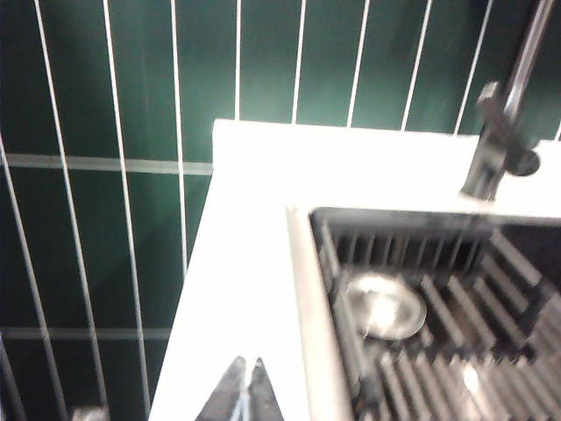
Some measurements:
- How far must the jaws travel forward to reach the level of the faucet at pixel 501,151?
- 13.8 in.
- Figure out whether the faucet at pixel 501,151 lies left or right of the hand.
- Right.
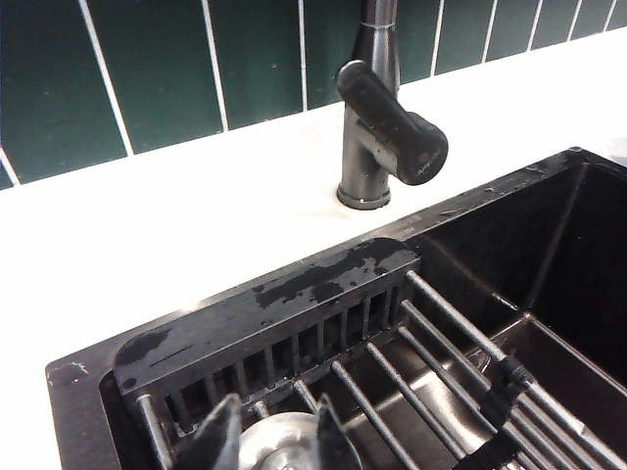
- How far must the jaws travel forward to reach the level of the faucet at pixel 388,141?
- 8.2 in.
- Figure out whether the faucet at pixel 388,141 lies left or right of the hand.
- Right.
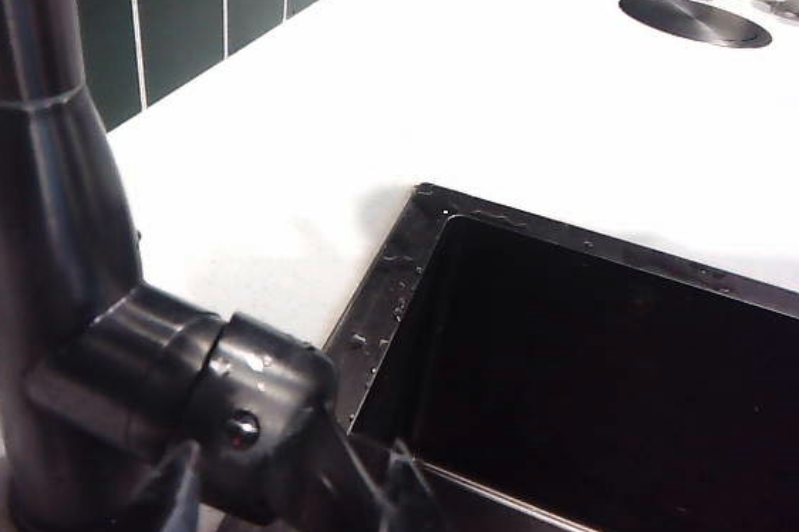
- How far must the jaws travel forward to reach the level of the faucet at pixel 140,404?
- 1.6 in.
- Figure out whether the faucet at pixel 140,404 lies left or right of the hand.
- Left.
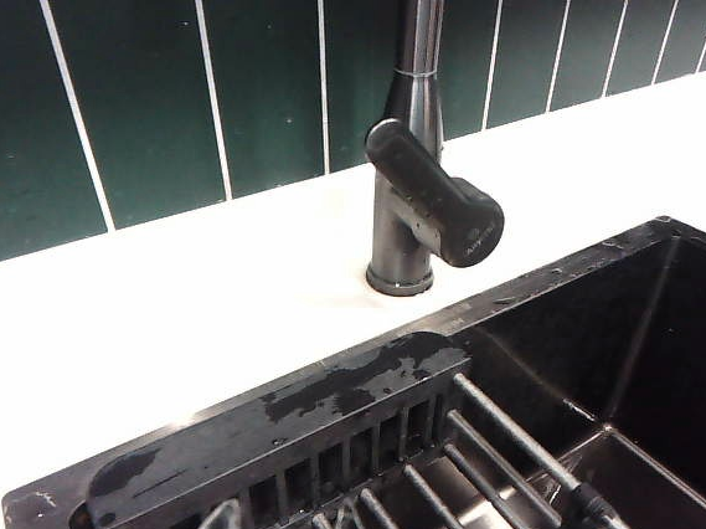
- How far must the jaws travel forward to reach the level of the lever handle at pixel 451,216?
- 8.2 in.
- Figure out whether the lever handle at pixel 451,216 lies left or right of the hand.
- Right.
